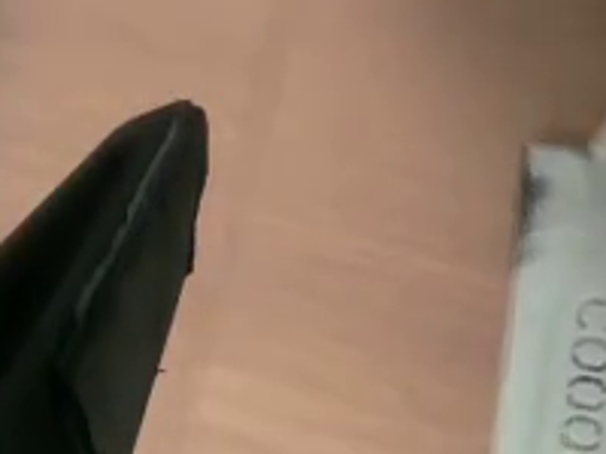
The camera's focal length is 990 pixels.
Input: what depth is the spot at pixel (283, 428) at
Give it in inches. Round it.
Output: 11 inches
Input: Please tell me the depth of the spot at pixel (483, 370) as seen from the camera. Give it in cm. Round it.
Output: 27 centimetres
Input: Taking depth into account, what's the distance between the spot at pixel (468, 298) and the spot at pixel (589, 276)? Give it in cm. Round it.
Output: 4 centimetres
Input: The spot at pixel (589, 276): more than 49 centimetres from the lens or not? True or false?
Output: false
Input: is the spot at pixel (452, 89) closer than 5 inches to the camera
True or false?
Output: false
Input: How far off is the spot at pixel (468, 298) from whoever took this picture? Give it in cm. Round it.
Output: 27 centimetres
